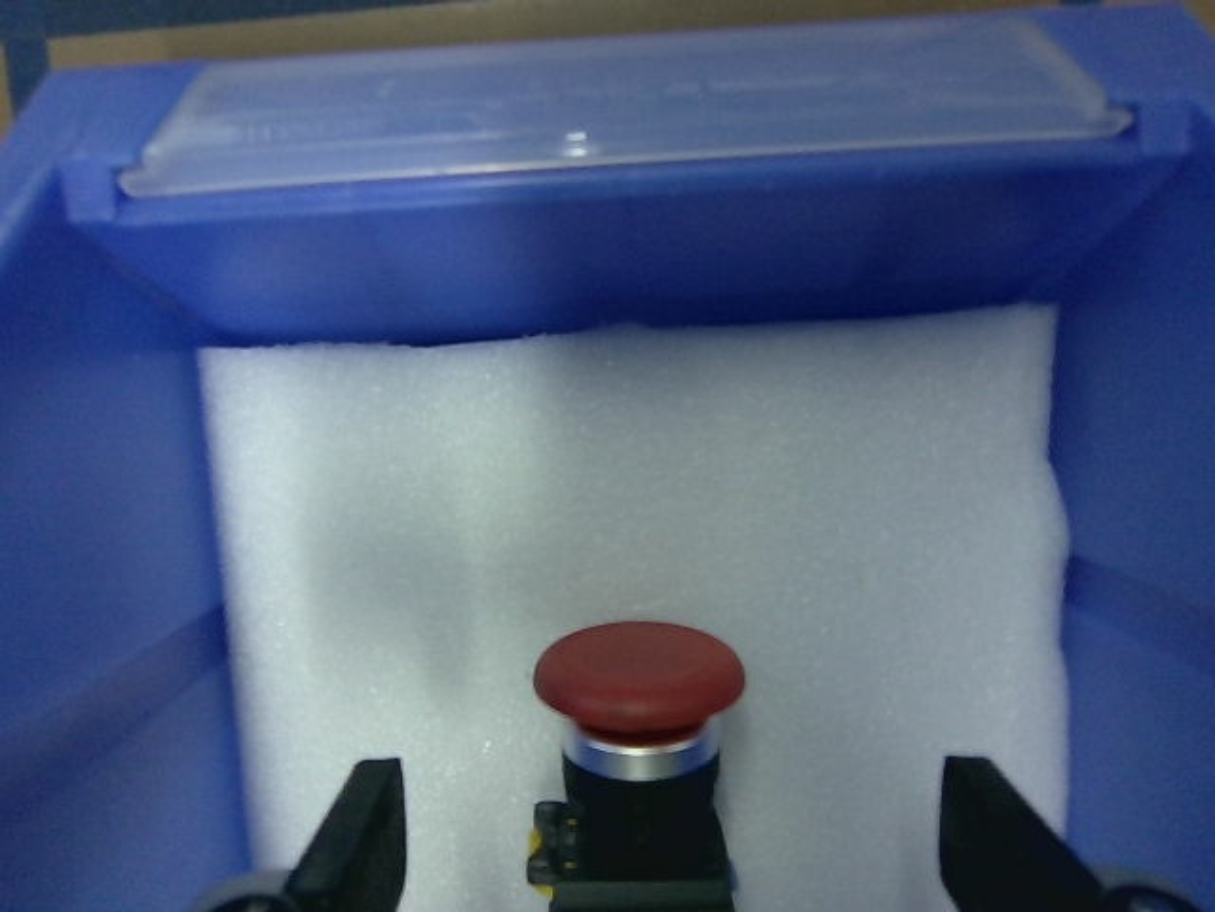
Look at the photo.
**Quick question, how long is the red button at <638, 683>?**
About 37 mm.

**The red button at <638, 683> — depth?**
About 152 mm.

